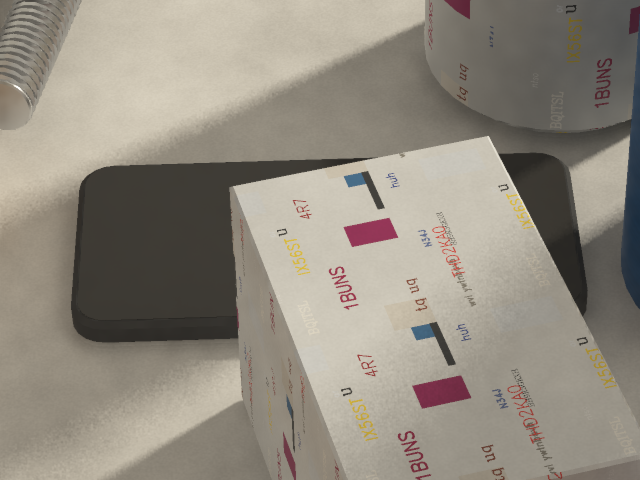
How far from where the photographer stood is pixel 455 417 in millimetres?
578

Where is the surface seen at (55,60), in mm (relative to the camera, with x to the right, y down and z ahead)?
(-82, -56, 785)

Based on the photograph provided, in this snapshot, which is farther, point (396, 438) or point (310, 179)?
point (310, 179)

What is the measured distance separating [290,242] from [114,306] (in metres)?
0.100

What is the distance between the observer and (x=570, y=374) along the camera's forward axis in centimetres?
58.7

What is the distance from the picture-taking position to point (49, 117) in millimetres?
784

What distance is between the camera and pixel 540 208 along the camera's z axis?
73.5 centimetres

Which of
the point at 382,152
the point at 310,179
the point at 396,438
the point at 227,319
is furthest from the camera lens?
the point at 382,152

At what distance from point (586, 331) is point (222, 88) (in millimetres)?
227

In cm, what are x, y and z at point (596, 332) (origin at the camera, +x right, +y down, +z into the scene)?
(7.7, 2.6, 70.8)

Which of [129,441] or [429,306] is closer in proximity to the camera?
[429,306]

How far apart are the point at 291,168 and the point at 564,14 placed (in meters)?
0.092

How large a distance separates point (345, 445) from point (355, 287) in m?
0.052

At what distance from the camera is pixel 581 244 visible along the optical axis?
2.412ft

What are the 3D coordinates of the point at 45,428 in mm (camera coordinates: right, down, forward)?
(-74, 51, 685)

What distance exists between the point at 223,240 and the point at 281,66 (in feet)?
0.304

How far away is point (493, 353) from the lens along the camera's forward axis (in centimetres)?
59.3

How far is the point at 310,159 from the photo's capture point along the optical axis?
2.513 ft

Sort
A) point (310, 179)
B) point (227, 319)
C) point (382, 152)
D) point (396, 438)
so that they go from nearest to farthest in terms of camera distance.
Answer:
point (396, 438)
point (310, 179)
point (227, 319)
point (382, 152)

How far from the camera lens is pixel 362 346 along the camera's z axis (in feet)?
1.953

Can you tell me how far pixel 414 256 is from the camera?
0.618 m

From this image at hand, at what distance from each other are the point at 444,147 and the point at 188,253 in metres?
0.106

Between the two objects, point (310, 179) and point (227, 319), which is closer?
point (310, 179)
